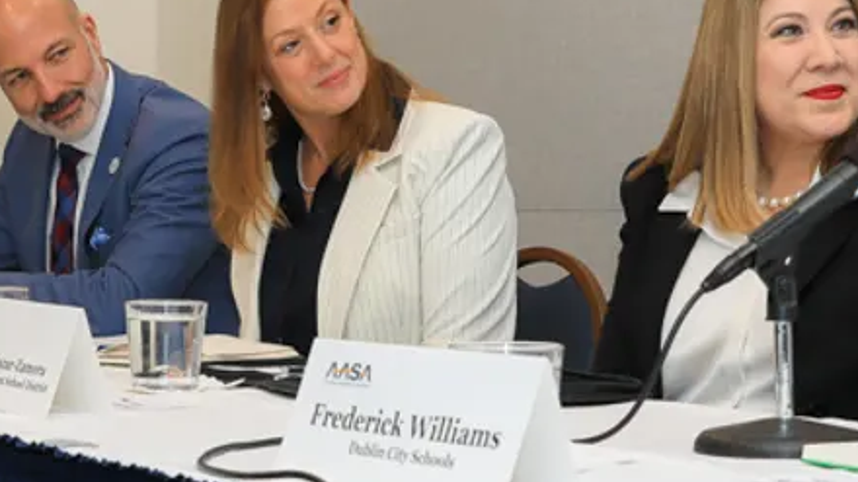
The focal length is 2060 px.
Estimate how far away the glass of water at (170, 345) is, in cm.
204.1
